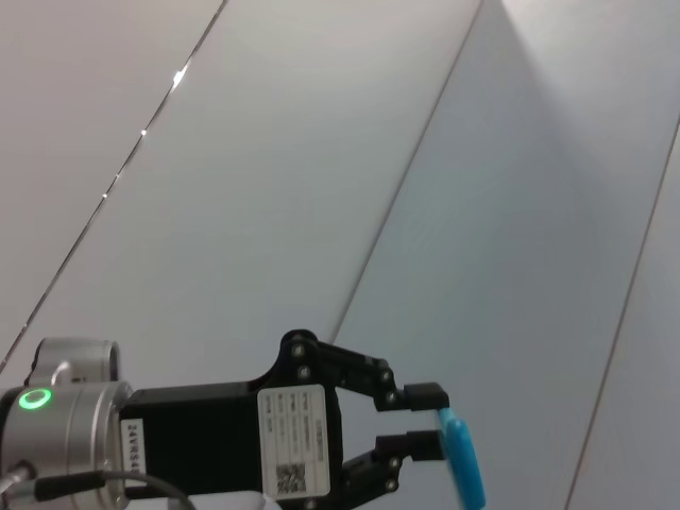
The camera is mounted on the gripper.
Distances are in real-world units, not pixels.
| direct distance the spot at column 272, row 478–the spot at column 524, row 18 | 34.5 inches |
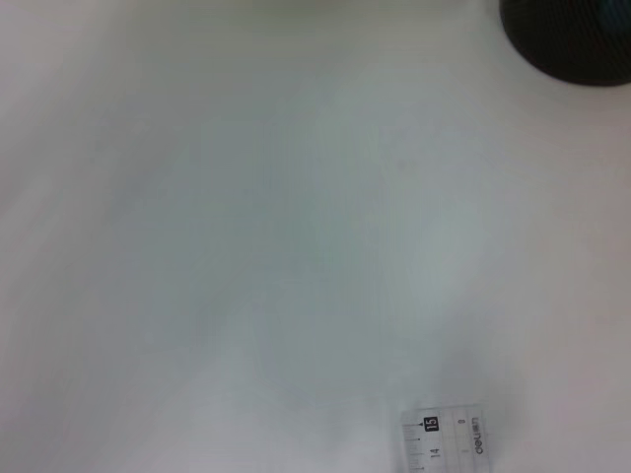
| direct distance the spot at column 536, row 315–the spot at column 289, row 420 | 4.2 inches |
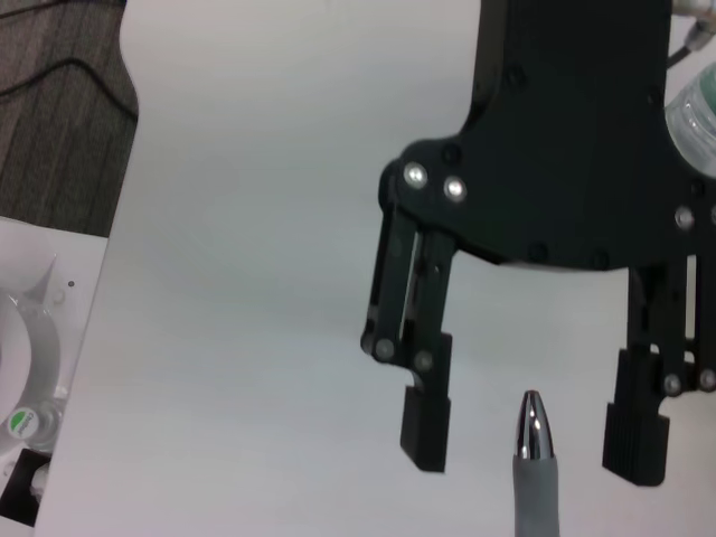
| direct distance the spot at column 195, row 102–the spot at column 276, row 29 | 2.7 inches |
